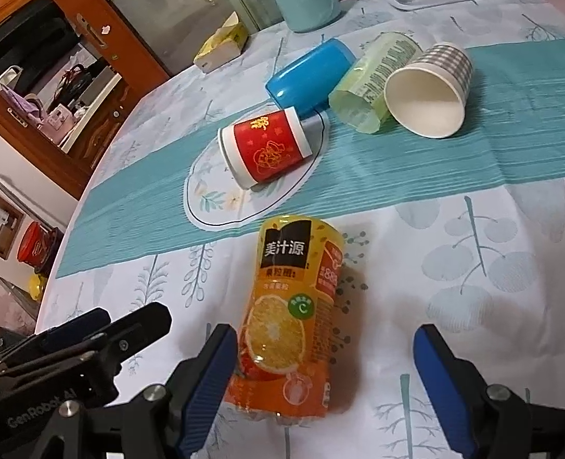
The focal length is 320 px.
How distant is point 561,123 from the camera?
192 mm

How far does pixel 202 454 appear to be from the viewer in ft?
0.671

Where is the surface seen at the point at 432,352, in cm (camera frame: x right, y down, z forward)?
(5.0, 4.2, 9.3)

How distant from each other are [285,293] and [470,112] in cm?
23.7

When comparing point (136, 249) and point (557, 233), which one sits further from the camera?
point (136, 249)

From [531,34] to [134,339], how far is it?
0.515 metres

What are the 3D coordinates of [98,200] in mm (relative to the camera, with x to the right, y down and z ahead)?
(-383, -64, 580)

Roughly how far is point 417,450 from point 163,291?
0.283 meters

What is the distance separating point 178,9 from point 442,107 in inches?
29.73

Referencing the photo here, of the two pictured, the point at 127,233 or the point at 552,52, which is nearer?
the point at 552,52

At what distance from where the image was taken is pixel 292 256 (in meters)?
0.189

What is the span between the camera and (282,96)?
32.8 cm

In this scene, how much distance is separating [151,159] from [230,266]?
33.8 cm

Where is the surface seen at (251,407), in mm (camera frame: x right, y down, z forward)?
(-19, 91, 146)

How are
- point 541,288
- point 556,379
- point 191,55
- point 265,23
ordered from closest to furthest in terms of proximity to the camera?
point 556,379, point 541,288, point 265,23, point 191,55

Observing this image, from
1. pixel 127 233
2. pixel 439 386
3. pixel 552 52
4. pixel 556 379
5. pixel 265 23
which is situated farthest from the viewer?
pixel 265 23

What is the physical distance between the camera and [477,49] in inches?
11.41

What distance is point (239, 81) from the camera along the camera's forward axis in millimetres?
519

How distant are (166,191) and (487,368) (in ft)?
1.387

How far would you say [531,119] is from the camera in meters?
0.211

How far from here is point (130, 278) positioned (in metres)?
0.370

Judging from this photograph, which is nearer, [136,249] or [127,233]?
[136,249]

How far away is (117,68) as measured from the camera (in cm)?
79.9
